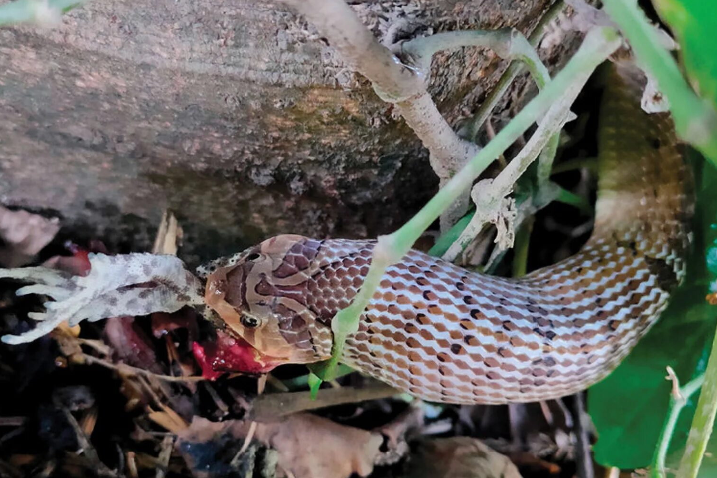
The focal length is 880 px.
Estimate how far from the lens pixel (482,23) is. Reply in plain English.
The camera is separated from pixel (482,23) by 21.5 centimetres.
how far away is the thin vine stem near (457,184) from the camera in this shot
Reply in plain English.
Relative to the camera, the thin vine stem near (457,184) sits at a depth of 16.3 centimetres.
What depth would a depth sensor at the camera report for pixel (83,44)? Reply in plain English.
In this image, the depth of pixel (83,44) is roughly 21.3 centimetres.
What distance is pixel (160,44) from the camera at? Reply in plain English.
Looking through the camera, pixel (160,44) is about 21.0 centimetres away.
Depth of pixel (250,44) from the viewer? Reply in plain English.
Seen from the camera, pixel (250,44) lies at a depth of 21.0 centimetres.
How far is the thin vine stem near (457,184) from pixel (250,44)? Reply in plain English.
The direct distance between the thin vine stem near (457,184) and pixel (250,44) works out to 7.3 centimetres.
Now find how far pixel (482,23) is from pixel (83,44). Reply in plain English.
The straight-line distance between pixel (83,44) and pixel (482,23) is 9.7 centimetres.
